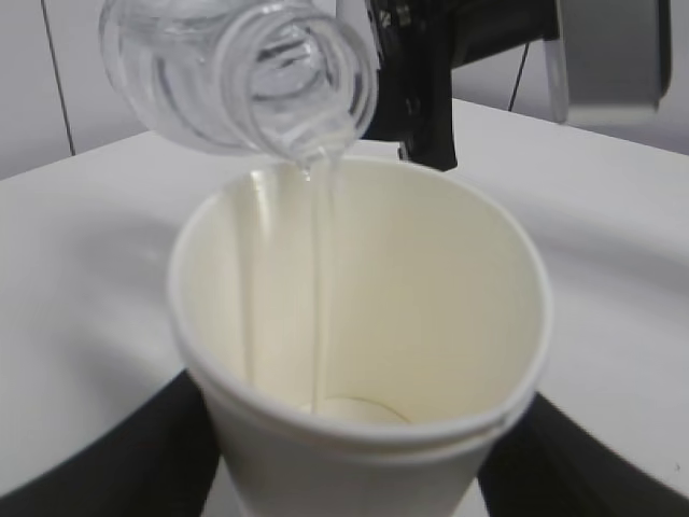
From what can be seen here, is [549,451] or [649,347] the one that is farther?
[649,347]

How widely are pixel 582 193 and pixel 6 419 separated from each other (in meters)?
0.41

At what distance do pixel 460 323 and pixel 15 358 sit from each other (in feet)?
0.66

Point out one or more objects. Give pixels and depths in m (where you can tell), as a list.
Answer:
- cup (430, 312): 0.134 m
- water (319, 269)

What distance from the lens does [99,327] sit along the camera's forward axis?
25.2 centimetres

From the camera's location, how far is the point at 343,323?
0.15 m

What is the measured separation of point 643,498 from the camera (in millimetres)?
70

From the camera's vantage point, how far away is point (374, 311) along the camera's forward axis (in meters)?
0.14

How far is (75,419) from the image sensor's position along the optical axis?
20.7 centimetres

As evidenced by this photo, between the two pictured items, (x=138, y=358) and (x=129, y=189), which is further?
(x=129, y=189)

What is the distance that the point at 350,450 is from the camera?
0.229ft

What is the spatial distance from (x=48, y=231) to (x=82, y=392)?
14.1cm

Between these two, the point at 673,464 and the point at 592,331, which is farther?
the point at 592,331

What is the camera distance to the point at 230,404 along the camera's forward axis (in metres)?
0.08

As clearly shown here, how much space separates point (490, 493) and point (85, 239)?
0.924 feet

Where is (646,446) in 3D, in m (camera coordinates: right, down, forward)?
(0.124, 0.084, 0.219)

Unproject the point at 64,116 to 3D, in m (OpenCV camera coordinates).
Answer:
(-0.219, -0.097, 0.416)

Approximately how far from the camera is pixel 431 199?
0.406 ft
